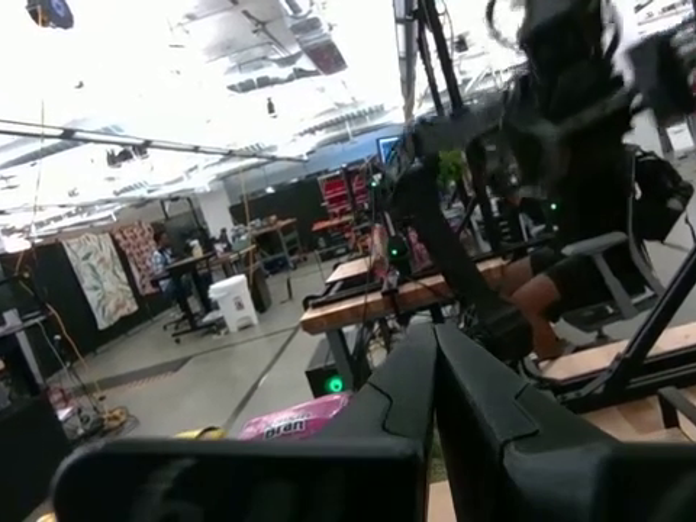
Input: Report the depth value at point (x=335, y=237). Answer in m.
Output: 5.570 m
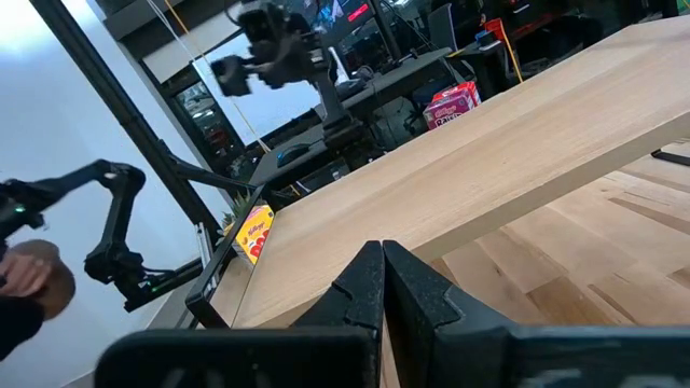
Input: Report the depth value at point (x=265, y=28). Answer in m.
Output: 0.524 m
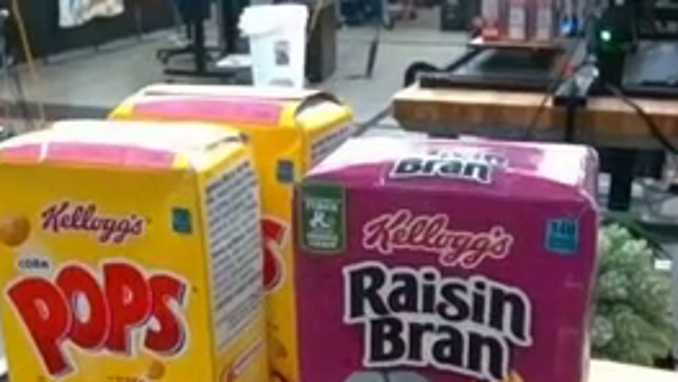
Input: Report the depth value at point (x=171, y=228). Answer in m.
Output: 0.227 m
